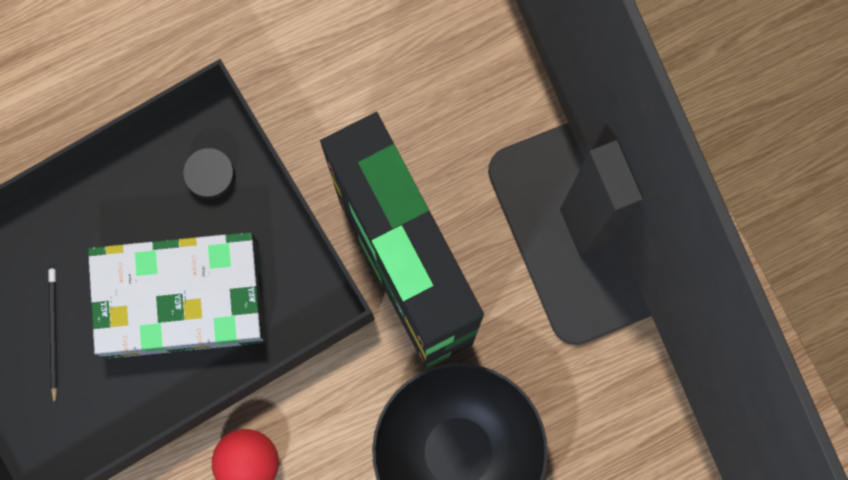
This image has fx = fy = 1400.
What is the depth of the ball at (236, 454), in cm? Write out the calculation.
Actual size ≈ 6.2 cm
Edge pixels: (213, 454), (277, 454)
Size in pixels = 277 - 213 = 64 px
Depth = focal length · actual size / size in pixels = 1400 · 6.2 / 64 = 135.6 cm
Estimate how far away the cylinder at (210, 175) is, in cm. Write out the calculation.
Actual size ≈ 5.5 cm
Edge pixels: (191, 155), (228, 193)
Size in pixels = √((228 - 191)² + (193 - 155)²) = 53 px
Depth = focal length · actual size / size in pixels = 1400 · 5.5 / 53 = 145.3 cm
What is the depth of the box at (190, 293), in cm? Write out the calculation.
Actual size ≈ 16.7 cm
Edge pixels: (92, 303), (261, 287)
Size in pixels = √((261 - 92)² + (303 - 287)²) = 170 px
Depth = focal length · actual size / size in pixels = 1400 · 16.7 / 170 = 137.5 cm
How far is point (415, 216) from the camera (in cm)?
117.4
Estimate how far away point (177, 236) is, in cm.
146.0
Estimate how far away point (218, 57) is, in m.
1.494
